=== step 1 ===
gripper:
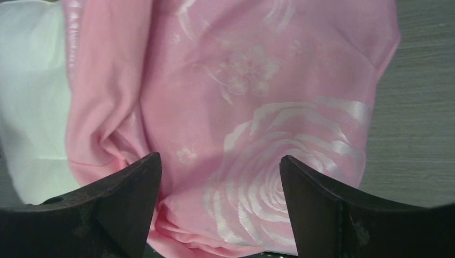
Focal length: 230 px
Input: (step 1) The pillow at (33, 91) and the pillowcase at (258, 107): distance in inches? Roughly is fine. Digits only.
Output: 13
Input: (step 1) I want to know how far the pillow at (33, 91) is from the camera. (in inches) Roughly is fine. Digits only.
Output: 13
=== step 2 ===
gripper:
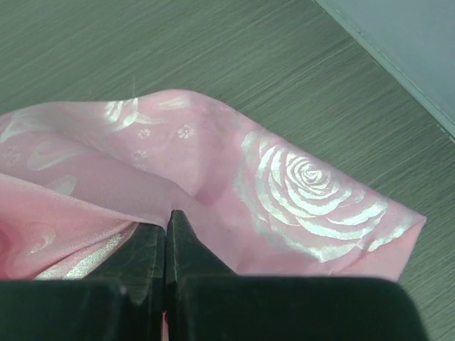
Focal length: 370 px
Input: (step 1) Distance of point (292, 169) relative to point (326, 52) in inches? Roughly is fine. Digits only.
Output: 4
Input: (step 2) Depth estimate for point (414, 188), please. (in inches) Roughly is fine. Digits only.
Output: 15
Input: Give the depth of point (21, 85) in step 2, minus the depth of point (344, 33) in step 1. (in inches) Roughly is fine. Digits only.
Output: 11
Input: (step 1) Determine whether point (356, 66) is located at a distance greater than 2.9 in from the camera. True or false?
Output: True
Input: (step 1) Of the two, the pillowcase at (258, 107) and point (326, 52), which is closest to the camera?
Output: point (326, 52)
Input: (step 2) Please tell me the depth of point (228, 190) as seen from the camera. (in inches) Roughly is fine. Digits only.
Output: 14
